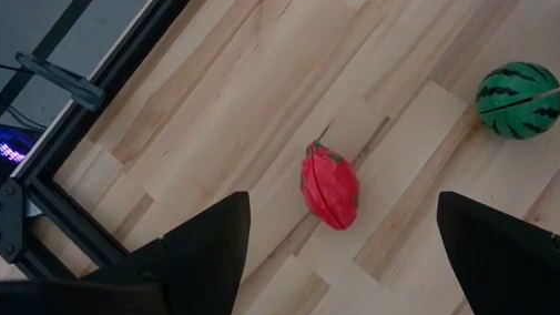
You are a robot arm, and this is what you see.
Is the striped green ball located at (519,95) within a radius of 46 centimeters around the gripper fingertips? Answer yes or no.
Yes

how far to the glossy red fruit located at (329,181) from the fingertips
Approximately 18.2 centimeters

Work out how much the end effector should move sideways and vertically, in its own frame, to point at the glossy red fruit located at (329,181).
Right: 0.2 centimeters and down: 6.8 centimeters

